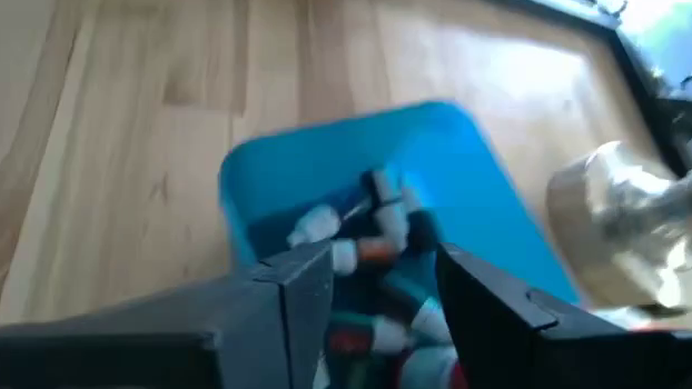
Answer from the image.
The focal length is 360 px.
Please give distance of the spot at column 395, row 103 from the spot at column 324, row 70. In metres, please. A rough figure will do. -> 0.05 m
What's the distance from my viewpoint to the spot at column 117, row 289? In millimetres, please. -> 155 mm
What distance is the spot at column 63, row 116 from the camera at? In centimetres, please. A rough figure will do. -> 18 cm
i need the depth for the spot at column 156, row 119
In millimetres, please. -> 192 mm
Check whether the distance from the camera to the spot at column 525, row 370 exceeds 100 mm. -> no
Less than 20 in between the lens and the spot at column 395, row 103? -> yes
